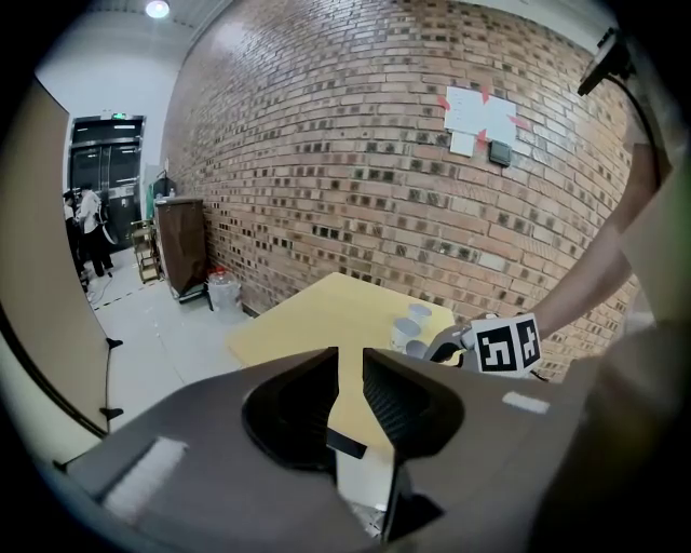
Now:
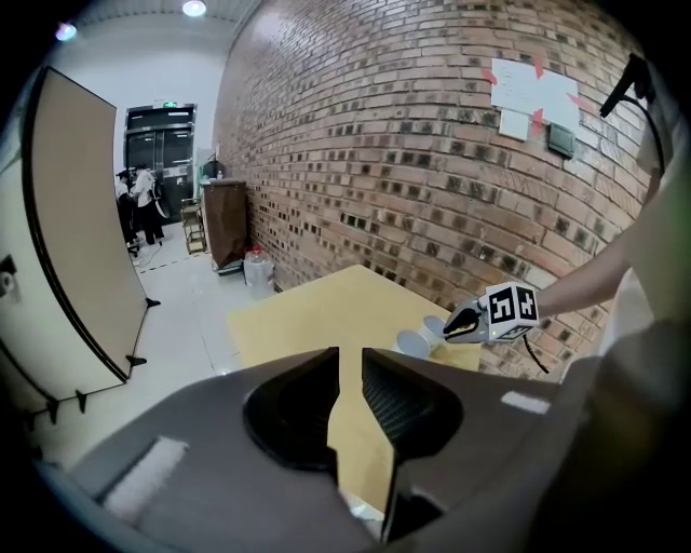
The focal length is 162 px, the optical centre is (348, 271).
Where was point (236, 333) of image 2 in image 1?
[245, 353]
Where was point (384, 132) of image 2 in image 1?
[352, 151]
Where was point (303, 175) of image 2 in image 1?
[270, 190]
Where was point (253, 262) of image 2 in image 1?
[218, 285]
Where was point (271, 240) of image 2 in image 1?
[235, 259]
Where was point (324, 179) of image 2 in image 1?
[293, 194]
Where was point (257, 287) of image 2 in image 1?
[224, 311]
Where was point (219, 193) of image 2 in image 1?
[176, 213]
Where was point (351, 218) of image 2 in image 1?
[323, 230]
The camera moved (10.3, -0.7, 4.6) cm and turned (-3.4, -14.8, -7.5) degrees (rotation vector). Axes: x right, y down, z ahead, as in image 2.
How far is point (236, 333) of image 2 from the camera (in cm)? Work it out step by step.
In image 1: (245, 353)
Lens distortion: too large to triangulate
Depth by eye ≈ 34.9 cm
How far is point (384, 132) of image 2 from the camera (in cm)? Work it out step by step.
In image 1: (352, 151)
Lens distortion: too large to triangulate
Depth by eye ≈ 52.7 cm
